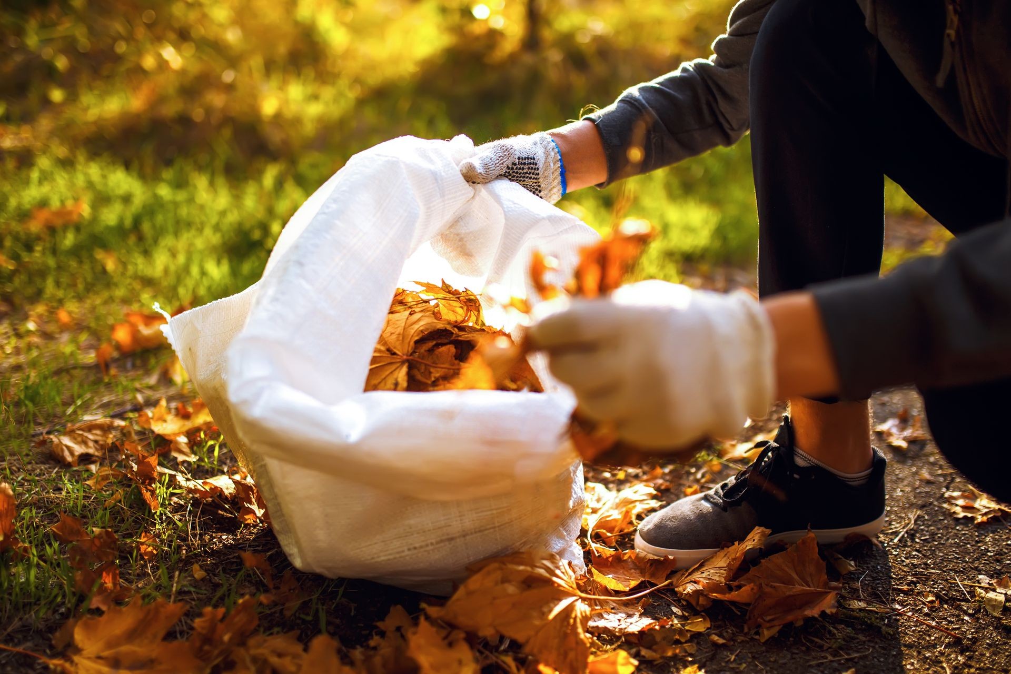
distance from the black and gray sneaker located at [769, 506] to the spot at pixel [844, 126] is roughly 43 centimetres
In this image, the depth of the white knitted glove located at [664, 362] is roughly 81 centimetres.
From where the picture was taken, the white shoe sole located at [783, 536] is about 121 centimetres away.
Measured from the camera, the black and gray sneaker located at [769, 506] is 121 centimetres away.
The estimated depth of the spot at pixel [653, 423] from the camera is 82 centimetres.
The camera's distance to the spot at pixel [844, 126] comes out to 116 centimetres.
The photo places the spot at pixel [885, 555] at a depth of 124 centimetres.
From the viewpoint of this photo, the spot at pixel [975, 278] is 81 centimetres away.
